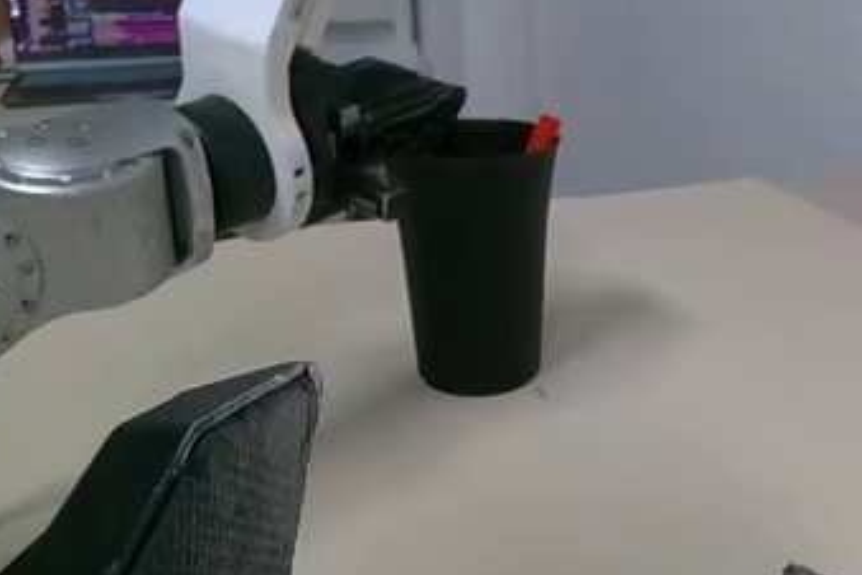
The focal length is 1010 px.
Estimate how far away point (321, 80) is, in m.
0.365
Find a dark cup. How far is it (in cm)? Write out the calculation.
Pixel: (481, 326)
Endpoints: (405, 259), (545, 259)
Size in the image = 545 - 405 = 140 px
Actual size ≈ 6.2 cm
Depth = focal length * actual size / size in the image = 1010 * 6.2 / 140 = 44.7 cm
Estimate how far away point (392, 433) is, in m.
0.429
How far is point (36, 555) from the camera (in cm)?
6.3
